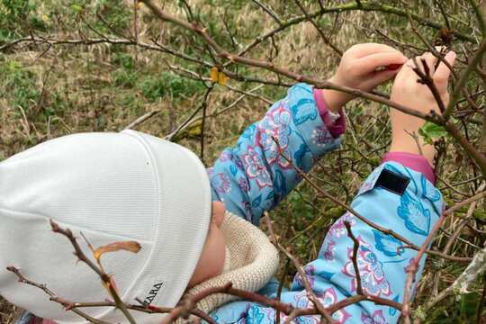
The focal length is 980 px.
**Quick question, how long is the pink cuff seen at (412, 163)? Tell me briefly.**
Somewhere around 6.1 centimeters.

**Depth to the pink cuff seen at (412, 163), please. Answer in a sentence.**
I'd estimate 115.2 centimeters.

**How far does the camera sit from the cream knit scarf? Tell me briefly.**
Estimated at 128.9 centimeters.

